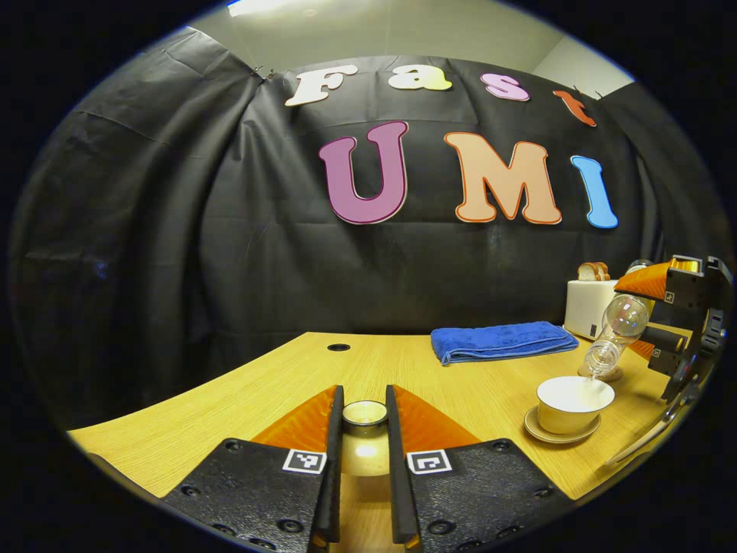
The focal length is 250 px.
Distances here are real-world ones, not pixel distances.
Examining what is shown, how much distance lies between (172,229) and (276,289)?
1.177 feet

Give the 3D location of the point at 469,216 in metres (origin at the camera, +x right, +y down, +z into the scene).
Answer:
(0.265, -0.178, 0.590)

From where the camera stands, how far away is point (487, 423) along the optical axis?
20.7 centimetres

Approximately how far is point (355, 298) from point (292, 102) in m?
0.869

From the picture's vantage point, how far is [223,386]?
28.1 centimetres

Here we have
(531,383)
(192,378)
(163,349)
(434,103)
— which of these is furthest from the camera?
(434,103)

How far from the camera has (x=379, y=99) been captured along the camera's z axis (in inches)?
24.80

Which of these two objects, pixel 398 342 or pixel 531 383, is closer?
pixel 531 383

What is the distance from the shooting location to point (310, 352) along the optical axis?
1.669ft

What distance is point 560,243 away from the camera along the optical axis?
0.537m

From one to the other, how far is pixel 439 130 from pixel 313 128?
41.2cm

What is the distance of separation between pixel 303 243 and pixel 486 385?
601 millimetres

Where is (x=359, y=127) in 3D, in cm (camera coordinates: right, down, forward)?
(-2.6, -53.4, 64.2)

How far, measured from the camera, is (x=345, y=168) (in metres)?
0.642

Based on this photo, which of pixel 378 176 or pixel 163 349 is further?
pixel 378 176

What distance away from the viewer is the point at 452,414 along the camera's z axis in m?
0.242

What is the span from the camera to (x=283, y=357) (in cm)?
45.4

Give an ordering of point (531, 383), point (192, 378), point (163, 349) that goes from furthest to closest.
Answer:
point (192, 378)
point (163, 349)
point (531, 383)

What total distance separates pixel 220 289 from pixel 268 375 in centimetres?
35.2

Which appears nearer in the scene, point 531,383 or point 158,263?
point 531,383

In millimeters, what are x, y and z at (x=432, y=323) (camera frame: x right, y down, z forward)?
(176, 147, 647)

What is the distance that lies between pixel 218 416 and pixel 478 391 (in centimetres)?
34.7

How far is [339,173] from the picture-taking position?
2.146 feet
